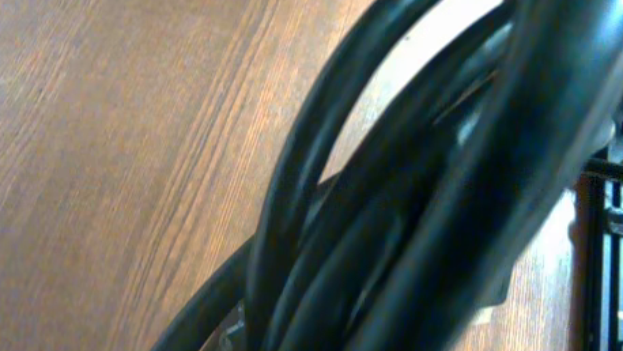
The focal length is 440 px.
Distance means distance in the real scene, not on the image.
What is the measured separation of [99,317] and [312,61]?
28.7 centimetres

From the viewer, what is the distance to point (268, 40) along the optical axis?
16.80 inches

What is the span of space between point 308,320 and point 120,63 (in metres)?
0.411

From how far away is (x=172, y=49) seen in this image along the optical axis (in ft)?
1.374

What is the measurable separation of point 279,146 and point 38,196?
0.695 ft

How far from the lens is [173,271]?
1.184 ft

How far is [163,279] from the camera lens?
358mm

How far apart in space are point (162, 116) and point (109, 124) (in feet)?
0.158

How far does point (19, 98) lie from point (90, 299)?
0.201 meters

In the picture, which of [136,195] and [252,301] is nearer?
[252,301]

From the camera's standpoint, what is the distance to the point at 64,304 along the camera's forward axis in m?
0.349

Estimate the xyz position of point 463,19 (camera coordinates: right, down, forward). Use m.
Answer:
(0.153, -0.158, 0.442)

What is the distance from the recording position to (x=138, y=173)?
0.383 m

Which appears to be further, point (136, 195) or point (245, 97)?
point (245, 97)

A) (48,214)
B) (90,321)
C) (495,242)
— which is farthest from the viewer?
(48,214)

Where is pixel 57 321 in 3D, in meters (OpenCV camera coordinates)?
(-0.200, 0.115, 0.346)

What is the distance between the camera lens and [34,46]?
41.4 centimetres

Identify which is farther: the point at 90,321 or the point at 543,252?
the point at 543,252

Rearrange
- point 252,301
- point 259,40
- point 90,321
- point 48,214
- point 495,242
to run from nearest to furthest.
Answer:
point 495,242
point 252,301
point 90,321
point 48,214
point 259,40

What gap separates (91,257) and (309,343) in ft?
1.140

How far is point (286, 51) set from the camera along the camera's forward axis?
0.424 metres

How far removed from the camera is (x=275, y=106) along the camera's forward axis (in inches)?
16.01

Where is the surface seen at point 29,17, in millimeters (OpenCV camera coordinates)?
(-283, -158, 423)
